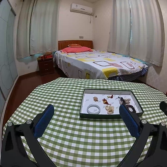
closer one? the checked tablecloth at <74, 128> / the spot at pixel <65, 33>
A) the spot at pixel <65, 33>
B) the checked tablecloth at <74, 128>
B

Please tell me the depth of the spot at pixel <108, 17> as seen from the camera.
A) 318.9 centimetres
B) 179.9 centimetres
B

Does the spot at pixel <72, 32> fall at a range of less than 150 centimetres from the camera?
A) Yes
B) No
B

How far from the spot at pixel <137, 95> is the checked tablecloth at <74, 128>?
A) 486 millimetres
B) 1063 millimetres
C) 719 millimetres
A

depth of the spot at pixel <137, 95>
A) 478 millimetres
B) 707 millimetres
A

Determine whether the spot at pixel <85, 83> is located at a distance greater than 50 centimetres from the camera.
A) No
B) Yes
B

